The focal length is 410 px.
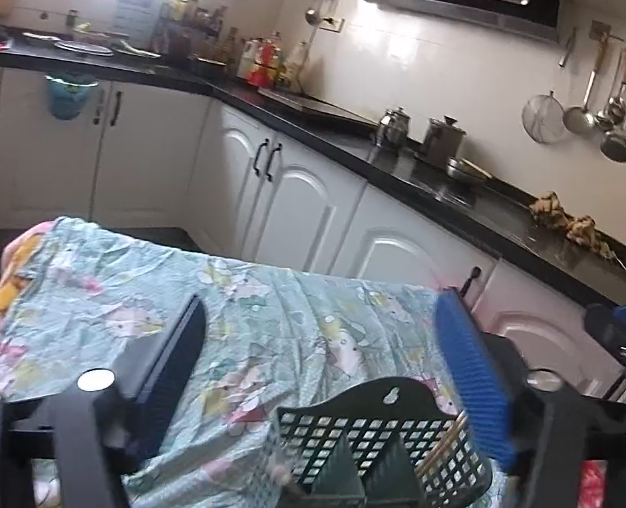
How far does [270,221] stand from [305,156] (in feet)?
0.84

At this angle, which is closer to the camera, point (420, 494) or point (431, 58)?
point (420, 494)

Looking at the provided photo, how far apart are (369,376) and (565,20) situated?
129.7 centimetres

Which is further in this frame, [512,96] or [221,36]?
[221,36]

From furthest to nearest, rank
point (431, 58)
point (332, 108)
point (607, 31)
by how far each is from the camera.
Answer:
point (332, 108)
point (431, 58)
point (607, 31)

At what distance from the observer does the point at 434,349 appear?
63.7cm

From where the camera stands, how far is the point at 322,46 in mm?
1800

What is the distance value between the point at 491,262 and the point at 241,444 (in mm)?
632

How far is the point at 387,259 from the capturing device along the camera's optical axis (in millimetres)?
989

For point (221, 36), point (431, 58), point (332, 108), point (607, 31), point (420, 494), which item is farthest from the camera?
point (221, 36)

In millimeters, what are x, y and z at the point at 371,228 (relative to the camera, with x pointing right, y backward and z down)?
(146, -1016, -63)

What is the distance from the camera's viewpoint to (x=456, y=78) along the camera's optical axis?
1.35 meters

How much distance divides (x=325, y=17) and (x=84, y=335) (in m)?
1.86

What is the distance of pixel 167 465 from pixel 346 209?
83.7 cm

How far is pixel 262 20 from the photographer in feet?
6.28

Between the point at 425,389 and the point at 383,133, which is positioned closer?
the point at 425,389

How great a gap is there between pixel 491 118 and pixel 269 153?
0.77 meters

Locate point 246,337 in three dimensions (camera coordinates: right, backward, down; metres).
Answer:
(-0.086, -0.527, 0.110)

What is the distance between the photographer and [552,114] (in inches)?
42.92

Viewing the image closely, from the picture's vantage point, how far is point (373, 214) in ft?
3.31

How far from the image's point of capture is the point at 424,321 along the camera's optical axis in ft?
2.34

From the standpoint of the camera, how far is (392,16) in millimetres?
1514

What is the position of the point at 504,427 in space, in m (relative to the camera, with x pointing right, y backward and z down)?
(0.045, -0.084, 0.043)
